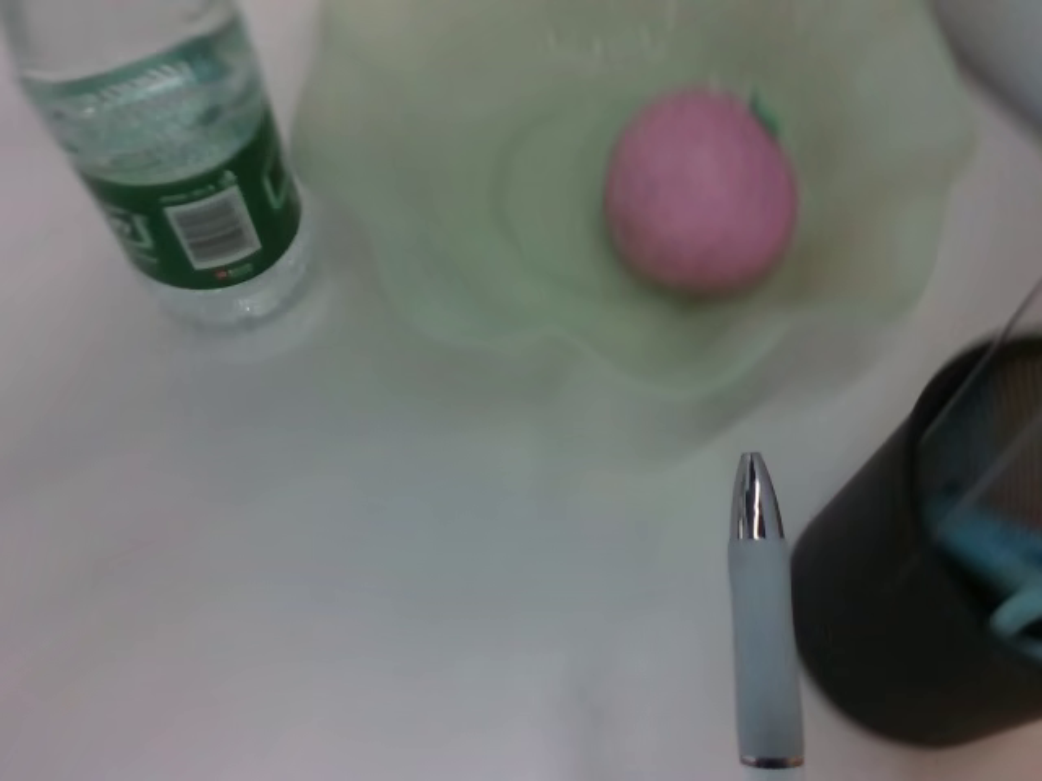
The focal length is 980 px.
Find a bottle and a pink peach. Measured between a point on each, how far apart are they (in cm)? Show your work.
Bottle: pixel (181, 163), depth: about 26.5 cm
Pink peach: pixel (700, 186), depth: about 30.7 cm
Gap in the image plane: about 14.6 cm
Depth gap = 30.7 - 26.5 = 4.2 cm
Distance = sqrt(gap in the image plane^2 + depth gap^2) = sqrt(14.6^2 + 4.2^2) = 15.2 cm
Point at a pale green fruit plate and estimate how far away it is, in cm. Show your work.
Location: (442, 244)
Opposite edges: (334, 200), (945, 200)
Size in the image = 945 - 334 = 611 px
Real size: about 20.4 cm
Distance = focal length * real size / size in the image = 980 * 20.4 / 611 = 32.7 cm
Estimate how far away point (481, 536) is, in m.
0.31
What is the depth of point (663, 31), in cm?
38.4
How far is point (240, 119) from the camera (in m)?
0.27
